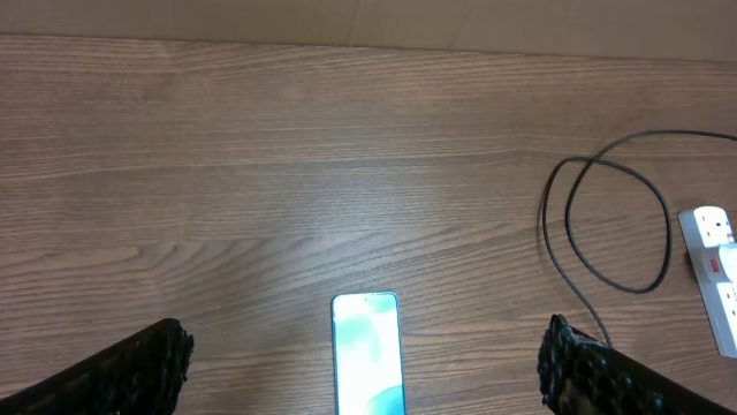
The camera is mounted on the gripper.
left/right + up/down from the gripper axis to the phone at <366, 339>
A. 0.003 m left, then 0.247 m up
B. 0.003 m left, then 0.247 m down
B

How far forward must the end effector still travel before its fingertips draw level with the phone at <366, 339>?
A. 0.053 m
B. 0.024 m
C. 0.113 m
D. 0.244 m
D

